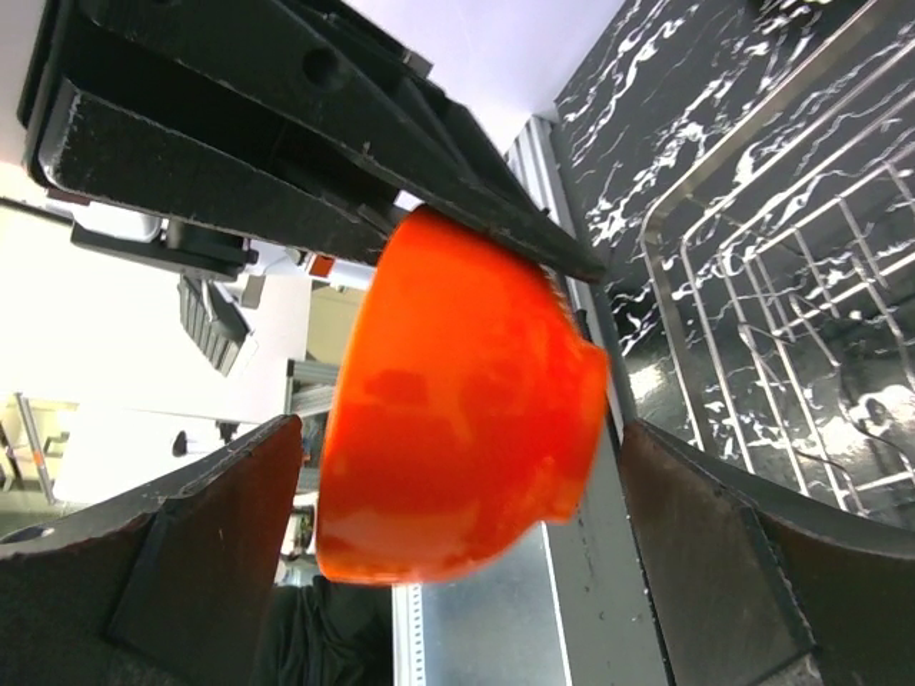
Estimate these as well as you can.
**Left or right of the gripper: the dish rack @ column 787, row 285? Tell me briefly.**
My answer: right.

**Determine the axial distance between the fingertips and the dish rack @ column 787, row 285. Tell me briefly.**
Approx. 20.9 cm.

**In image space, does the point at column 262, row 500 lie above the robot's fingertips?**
No.

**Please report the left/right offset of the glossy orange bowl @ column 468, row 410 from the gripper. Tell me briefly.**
Best guess: 0.3 cm right.

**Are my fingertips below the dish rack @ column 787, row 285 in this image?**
Yes.

